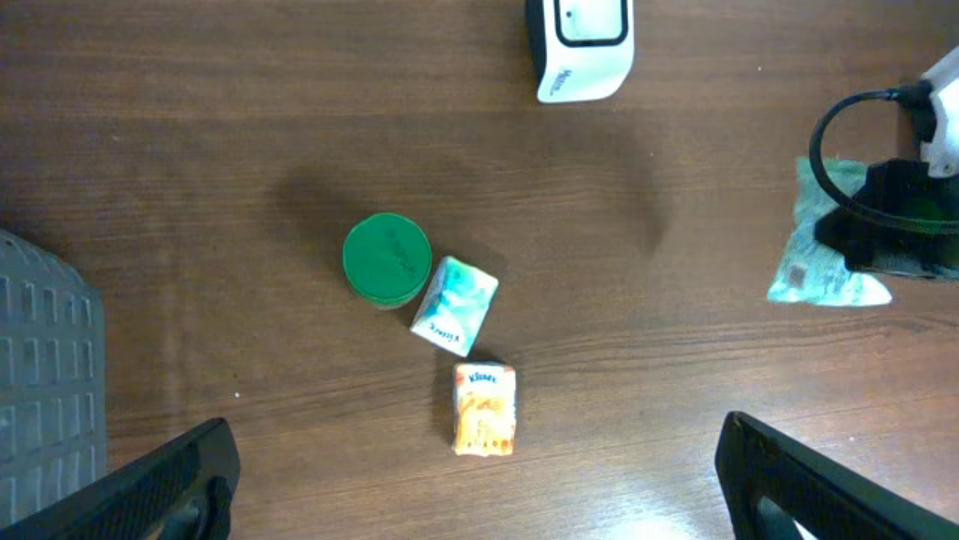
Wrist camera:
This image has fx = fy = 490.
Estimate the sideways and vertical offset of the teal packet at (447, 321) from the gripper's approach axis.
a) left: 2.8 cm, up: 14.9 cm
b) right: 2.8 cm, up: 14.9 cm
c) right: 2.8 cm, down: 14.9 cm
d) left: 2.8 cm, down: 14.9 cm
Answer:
d
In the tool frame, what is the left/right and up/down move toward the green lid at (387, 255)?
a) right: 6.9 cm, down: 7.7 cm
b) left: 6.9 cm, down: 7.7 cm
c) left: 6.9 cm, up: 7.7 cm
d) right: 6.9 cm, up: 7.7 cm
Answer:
b
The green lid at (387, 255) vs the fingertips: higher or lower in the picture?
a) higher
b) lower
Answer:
a
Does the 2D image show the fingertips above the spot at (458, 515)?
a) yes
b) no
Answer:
a
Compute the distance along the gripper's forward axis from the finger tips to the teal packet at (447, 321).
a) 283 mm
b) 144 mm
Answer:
a
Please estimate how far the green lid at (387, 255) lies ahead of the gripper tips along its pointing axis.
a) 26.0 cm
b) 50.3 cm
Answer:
a
